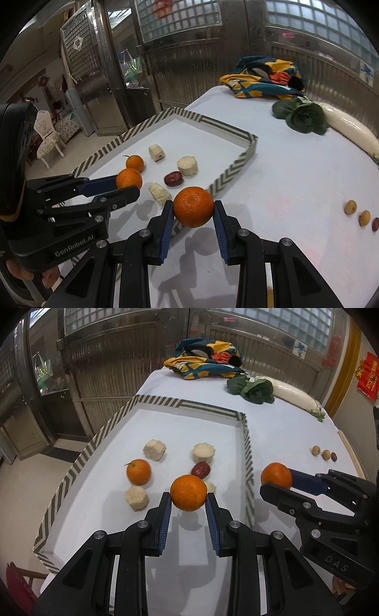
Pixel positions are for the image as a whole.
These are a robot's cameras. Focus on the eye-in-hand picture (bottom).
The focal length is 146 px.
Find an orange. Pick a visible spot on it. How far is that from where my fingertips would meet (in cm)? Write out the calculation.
Where the fingertips would meet: at (187, 500), depth ≈ 13.1 cm
Orange: at (189, 492), depth ≈ 10.9 cm
Ahead = object depth - fingertip depth = 10.9 - 13.1 = -2.2 cm
Right of the fingertips ≈ 0.1 cm
Down from the fingertips ≈ -1.2 cm
Total distance = √(ahead² + right² + down²) = √((-2.2)² + 0.1² + (-1.2)²) = 2.5 cm
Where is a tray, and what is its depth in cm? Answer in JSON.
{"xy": [180, 404], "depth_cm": 26.8}
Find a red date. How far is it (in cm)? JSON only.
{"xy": [201, 469], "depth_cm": 18.4}
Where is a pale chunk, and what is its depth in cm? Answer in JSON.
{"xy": [136, 501], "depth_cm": 15.1}
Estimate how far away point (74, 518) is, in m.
0.138
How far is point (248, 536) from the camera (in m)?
0.066
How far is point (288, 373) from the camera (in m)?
0.494
